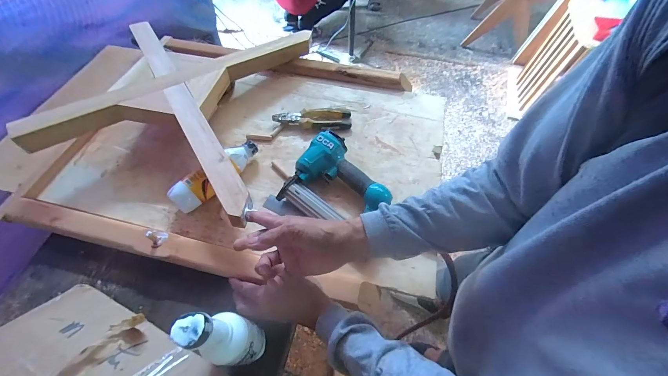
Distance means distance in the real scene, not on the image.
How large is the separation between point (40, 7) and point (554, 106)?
1197mm

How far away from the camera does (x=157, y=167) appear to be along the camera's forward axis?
600 millimetres

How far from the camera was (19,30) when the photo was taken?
75.0cm

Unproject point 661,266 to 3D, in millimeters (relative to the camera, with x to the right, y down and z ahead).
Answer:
(173, 42, 150)

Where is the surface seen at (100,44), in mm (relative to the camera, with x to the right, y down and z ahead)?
(-788, -483, 955)

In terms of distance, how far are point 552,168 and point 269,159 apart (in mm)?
481

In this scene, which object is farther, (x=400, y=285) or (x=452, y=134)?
(x=452, y=134)

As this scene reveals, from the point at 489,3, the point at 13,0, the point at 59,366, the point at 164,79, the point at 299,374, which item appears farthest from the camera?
the point at 489,3

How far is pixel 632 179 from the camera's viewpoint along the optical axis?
168 millimetres

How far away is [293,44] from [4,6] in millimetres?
725

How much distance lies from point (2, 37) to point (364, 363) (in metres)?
1.134

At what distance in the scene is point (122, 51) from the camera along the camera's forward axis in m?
0.758

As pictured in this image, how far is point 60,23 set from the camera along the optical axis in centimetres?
83.2

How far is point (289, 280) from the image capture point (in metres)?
0.396

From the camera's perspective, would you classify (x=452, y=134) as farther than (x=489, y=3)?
No

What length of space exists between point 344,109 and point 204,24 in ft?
3.850

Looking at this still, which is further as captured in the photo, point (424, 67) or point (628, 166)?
point (424, 67)

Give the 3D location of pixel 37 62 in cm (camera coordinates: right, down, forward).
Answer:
(-85.8, -36.1, 81.8)

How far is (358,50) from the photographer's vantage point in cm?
205.5

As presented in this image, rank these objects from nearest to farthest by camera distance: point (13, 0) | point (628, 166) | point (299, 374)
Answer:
point (628, 166) → point (13, 0) → point (299, 374)

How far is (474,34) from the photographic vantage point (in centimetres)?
204.5

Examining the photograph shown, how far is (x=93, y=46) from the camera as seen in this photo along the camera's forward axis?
939 millimetres

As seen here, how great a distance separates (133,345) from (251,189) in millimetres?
297
